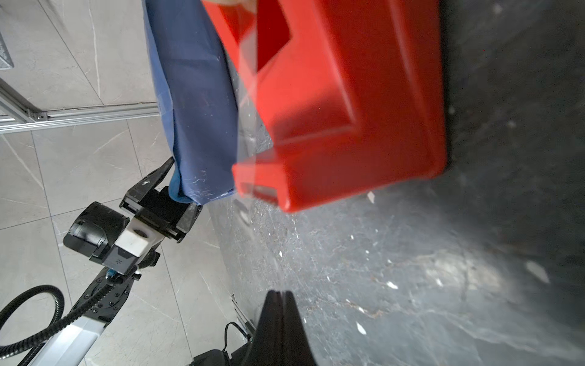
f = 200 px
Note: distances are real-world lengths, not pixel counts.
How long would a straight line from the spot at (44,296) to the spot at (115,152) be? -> About 44.0 cm.
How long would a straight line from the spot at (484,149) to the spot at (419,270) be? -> About 5.8 cm.
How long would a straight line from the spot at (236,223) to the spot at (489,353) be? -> About 35.7 cm.
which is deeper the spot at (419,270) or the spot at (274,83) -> The spot at (419,270).
